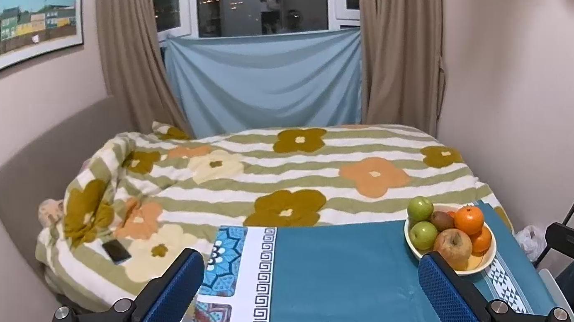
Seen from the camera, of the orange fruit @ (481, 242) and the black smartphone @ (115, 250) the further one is the black smartphone.
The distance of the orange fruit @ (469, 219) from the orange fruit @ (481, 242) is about six centimetres.
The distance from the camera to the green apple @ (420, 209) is forty-five centimetres.
